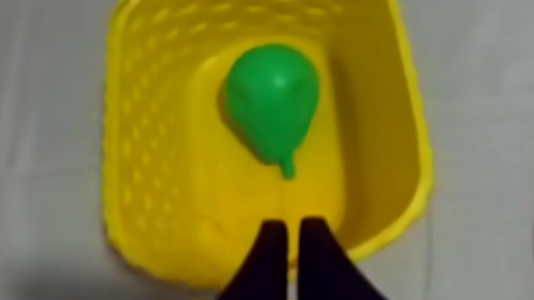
lens-to-green pear near <273, 98> distance - 0.372 metres
viewer distance to the yellow basket near <406, 93> - 0.307 metres
width of the green pear near <273, 98> - 0.070 metres
